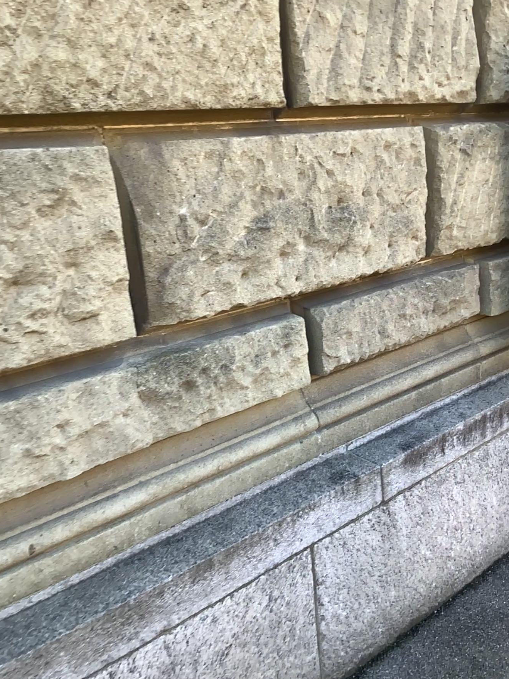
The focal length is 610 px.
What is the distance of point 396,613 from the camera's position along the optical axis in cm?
209

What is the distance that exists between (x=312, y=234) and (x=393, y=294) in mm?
433

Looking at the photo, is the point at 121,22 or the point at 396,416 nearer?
the point at 121,22

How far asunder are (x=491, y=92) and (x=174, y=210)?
1.38 m

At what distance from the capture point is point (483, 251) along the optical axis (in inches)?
94.2

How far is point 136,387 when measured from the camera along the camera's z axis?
1.46 metres

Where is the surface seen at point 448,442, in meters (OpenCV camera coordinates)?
(0.67, 0.36, 2.13)

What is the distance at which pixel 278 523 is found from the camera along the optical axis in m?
1.68

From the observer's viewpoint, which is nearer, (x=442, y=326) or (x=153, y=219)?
(x=153, y=219)

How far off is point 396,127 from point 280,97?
55 cm

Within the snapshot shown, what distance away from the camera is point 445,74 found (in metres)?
2.02

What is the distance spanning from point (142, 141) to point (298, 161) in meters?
0.47

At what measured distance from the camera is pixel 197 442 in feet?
5.52

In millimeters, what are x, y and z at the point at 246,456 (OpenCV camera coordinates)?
(-24, 337, 1760)

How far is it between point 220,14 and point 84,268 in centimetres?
70

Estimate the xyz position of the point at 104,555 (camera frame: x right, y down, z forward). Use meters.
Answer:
(-0.37, 0.53, 1.50)

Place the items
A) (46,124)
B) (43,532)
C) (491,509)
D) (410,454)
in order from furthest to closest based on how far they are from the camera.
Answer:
(491,509) > (410,454) > (43,532) > (46,124)

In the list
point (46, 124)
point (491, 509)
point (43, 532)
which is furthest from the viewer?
point (491, 509)

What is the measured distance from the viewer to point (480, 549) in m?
2.39

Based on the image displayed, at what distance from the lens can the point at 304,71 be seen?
5.45 feet

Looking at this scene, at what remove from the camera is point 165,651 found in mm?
1484

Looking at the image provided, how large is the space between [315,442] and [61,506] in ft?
2.66

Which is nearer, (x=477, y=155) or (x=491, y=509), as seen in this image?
(x=477, y=155)
